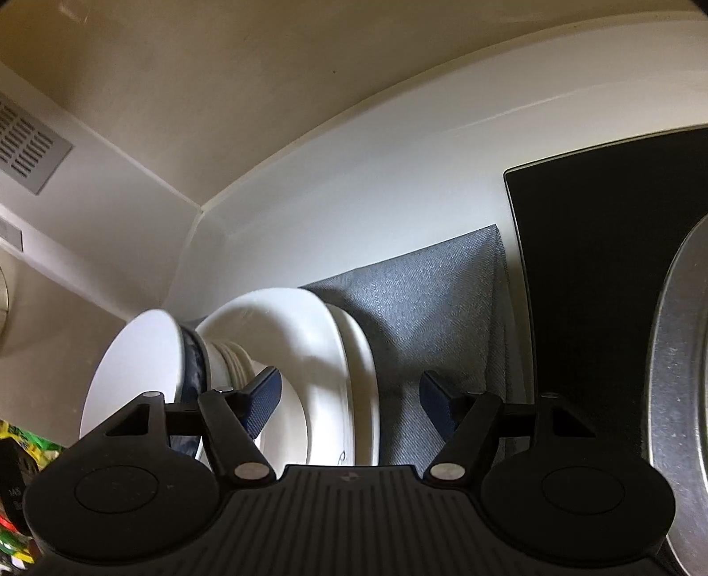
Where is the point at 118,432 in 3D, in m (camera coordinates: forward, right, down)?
(0.063, -0.060, 0.036)

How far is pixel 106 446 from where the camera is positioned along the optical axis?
0.052 m

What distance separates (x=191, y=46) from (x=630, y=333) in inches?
15.37

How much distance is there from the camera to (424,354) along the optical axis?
0.162 metres

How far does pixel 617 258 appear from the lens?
128mm

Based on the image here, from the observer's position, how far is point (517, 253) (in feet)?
0.558

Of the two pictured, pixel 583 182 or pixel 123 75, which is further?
pixel 123 75

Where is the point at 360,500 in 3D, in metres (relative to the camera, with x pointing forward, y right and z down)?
(0.049, 0.001, 0.036)

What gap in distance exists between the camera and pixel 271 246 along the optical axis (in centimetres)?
35.7

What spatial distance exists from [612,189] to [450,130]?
0.512 ft

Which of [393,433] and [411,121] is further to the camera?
[411,121]

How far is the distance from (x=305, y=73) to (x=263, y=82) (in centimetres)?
4.3

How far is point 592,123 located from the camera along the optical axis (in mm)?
167

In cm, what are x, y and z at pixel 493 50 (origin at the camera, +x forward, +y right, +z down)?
(20.2, 11.4, -19.4)

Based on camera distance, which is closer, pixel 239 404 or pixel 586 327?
pixel 239 404

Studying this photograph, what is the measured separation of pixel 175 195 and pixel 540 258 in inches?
17.41

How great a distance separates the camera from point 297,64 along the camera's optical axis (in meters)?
0.251

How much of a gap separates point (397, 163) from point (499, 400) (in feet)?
0.801

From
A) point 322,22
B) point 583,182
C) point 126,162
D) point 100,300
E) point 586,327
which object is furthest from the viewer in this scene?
point 100,300

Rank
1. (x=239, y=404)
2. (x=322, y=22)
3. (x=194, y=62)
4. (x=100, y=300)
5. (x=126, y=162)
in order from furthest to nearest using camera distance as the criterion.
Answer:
(x=100, y=300), (x=126, y=162), (x=194, y=62), (x=322, y=22), (x=239, y=404)

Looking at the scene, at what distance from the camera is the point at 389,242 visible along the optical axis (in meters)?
0.239

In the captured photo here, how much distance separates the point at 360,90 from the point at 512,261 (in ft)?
0.690

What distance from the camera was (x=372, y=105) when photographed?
27.0 centimetres
